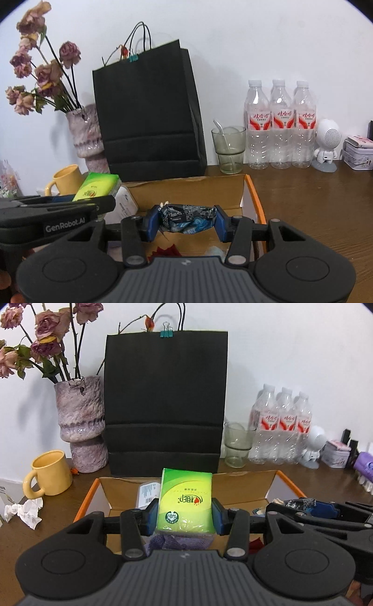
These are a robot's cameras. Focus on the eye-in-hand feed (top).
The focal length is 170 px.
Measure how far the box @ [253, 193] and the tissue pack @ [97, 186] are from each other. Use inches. Roughly 7.8 inches.
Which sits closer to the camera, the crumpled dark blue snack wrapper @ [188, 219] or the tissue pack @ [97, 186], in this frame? It looks like the crumpled dark blue snack wrapper is nearer.
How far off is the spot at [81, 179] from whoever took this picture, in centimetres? 45.6 centimetres from the camera.
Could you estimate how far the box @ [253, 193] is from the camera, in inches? The depth is 8.8 inches.
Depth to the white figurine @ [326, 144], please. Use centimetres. About 33.1 centimetres.
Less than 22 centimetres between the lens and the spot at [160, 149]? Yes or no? No.
